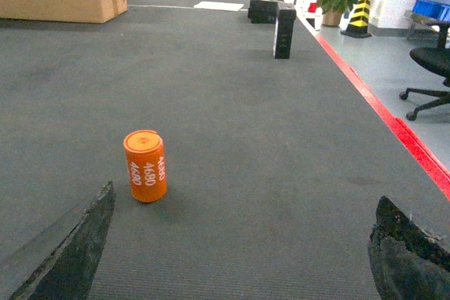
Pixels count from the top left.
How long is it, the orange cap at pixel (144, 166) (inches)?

3.6 in

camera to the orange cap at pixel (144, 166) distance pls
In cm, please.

36.1 cm

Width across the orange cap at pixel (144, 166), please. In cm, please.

4.4 cm

